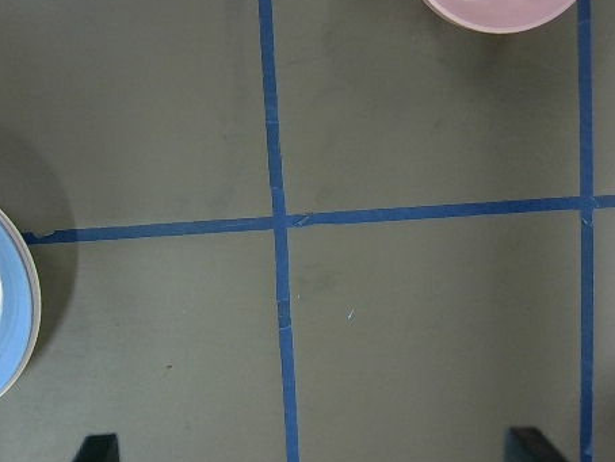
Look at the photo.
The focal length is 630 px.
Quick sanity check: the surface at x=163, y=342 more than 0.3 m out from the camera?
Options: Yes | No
Yes
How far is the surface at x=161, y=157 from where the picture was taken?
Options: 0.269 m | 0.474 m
0.474 m
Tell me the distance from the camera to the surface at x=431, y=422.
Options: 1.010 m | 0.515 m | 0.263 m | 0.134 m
0.515 m
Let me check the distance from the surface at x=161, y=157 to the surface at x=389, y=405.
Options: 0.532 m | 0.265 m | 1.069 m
0.265 m
